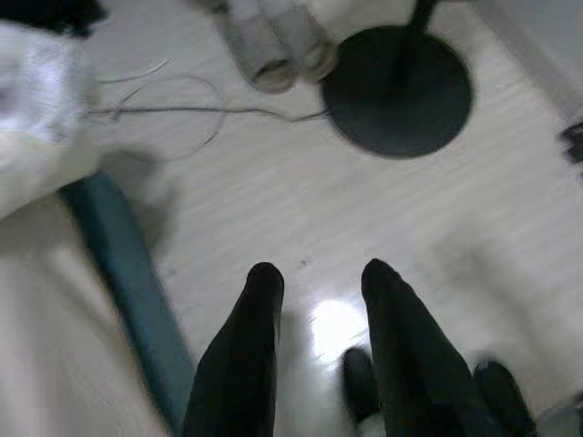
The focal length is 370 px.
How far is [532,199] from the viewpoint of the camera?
71.1 centimetres

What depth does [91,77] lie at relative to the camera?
31.8cm

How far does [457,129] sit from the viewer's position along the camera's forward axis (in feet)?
2.455

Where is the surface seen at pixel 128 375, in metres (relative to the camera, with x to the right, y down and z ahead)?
(-0.162, 0.154, 0.358)

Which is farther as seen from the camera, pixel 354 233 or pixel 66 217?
pixel 354 233

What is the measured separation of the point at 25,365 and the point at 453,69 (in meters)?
0.848

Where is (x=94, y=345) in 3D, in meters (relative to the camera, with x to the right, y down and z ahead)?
(-0.182, 0.116, 0.333)

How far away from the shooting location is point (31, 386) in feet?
0.855

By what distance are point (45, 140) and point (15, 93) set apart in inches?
1.68

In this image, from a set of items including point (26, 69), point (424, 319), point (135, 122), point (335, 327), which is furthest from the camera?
point (135, 122)

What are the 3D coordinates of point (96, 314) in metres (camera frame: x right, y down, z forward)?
(-0.194, 0.095, 0.359)

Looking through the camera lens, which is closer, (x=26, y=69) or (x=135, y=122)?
(x=26, y=69)

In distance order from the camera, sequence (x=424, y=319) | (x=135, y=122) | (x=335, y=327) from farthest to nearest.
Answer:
(x=135, y=122)
(x=335, y=327)
(x=424, y=319)

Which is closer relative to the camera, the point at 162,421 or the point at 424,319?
the point at 424,319

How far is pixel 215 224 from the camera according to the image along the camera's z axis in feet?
2.366

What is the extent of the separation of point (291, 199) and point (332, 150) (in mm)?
131

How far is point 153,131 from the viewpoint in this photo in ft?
2.571

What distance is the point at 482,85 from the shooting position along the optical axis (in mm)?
788

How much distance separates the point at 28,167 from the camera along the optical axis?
0.263 metres

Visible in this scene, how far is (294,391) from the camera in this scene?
0.636 metres

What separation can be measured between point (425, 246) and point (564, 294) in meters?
0.253

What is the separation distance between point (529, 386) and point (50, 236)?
2.416 ft

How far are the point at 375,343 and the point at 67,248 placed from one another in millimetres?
384
